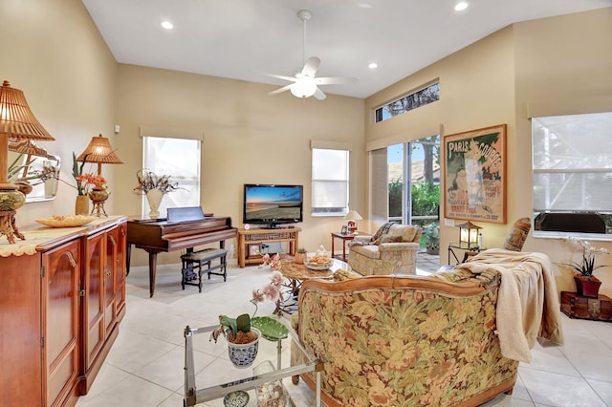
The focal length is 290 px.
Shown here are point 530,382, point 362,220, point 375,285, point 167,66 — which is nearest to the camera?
point 375,285

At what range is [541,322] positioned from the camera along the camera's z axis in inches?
74.3

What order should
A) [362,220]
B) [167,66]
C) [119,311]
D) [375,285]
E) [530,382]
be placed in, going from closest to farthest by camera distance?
[375,285] < [530,382] < [119,311] < [167,66] < [362,220]

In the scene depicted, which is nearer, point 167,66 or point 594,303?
point 594,303

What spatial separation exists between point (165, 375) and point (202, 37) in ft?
13.5

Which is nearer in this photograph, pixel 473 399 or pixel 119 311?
pixel 473 399

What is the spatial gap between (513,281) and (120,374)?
274 centimetres

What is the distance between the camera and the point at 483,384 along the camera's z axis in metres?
1.69

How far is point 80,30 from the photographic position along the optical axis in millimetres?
3230

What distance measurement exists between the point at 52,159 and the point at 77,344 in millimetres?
1621

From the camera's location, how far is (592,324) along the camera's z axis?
3.03 meters

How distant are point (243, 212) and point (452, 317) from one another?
14.9ft

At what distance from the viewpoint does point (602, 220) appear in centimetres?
342

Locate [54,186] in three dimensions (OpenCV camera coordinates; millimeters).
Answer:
(-2295, -152, 2605)

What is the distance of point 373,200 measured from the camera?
6.38m

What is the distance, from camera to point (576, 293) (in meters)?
3.31

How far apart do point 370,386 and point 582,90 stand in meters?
4.17

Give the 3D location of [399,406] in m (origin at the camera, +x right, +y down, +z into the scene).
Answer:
(0.47, 1.03, 1.45)

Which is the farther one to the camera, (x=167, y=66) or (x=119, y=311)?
(x=167, y=66)

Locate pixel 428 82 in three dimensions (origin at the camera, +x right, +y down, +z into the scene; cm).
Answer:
(209, -206, 487)

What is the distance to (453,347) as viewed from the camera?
1488 mm

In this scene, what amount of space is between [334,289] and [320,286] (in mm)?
91

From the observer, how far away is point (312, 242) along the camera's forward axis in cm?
615
